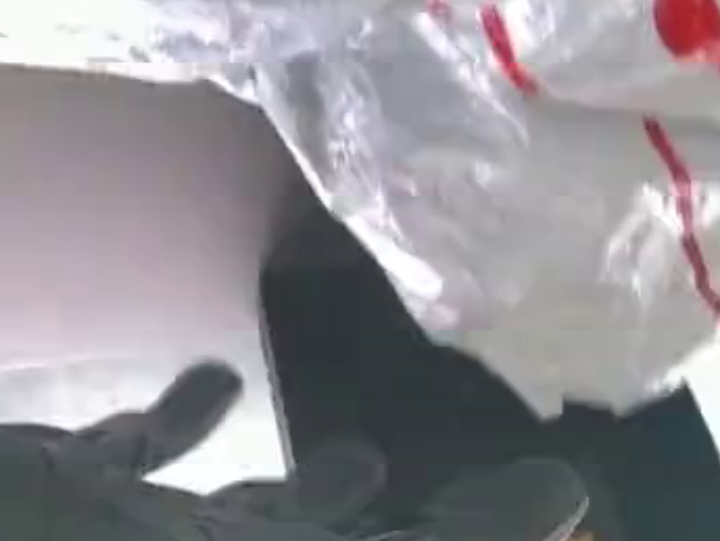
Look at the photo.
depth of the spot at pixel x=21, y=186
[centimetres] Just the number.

26.1

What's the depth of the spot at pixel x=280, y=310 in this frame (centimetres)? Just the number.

31.9

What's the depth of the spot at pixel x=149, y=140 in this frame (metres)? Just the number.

0.254

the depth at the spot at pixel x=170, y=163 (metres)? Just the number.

0.264

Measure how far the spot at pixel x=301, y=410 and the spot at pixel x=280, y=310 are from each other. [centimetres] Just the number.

3.9

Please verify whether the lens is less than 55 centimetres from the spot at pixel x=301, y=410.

yes

